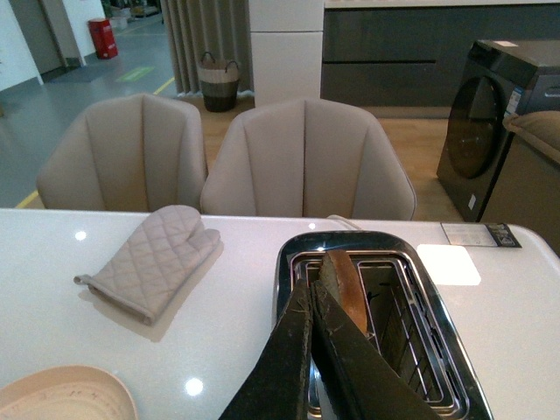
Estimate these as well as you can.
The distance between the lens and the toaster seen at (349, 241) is 385 mm.
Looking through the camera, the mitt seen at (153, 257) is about 604 mm away.
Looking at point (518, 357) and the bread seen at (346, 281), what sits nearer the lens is the bread seen at (346, 281).
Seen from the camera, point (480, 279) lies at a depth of 599 mm.
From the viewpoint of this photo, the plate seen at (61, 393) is 420 mm away.
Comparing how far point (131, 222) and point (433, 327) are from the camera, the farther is point (131, 222).
